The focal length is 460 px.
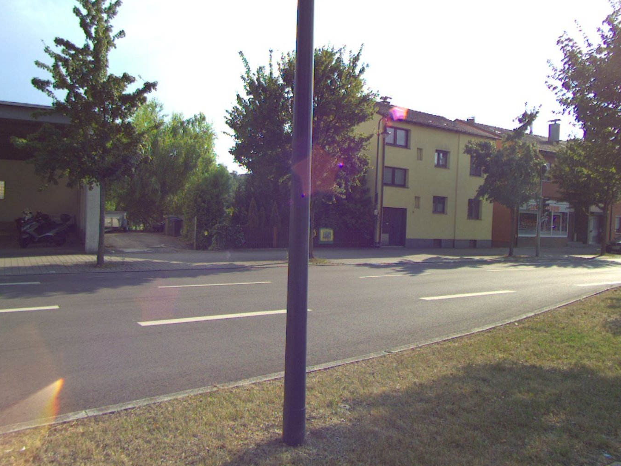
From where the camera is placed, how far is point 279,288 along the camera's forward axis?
983 cm

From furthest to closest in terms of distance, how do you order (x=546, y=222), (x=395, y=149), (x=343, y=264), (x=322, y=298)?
(x=546, y=222)
(x=395, y=149)
(x=343, y=264)
(x=322, y=298)

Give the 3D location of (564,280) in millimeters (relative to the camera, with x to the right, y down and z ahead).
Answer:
(6859, 1236, 13290)

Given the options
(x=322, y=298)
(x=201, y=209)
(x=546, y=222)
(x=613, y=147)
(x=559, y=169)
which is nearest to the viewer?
(x=613, y=147)

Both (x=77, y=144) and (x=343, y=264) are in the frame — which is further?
(x=343, y=264)

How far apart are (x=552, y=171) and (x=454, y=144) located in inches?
285

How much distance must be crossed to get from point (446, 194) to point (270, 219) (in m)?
12.7

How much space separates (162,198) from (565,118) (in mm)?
22377

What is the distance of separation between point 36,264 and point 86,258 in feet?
5.41

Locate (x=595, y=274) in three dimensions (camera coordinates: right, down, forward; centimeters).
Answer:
(901, 126, 1564)

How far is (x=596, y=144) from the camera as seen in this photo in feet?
23.8

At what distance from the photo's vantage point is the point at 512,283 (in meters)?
12.4

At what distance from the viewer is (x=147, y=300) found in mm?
7989

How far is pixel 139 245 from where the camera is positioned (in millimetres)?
18006

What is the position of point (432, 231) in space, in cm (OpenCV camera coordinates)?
(743, -13, 2903)

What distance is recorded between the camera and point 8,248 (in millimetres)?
15435

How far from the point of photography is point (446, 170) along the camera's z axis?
29.6m

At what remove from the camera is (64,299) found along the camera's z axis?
7.61 m

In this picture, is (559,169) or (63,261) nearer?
(63,261)

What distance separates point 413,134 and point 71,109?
1979cm

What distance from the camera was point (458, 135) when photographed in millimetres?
29887

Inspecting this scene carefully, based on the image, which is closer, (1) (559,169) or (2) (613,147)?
(2) (613,147)

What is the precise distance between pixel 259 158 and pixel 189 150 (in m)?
13.4
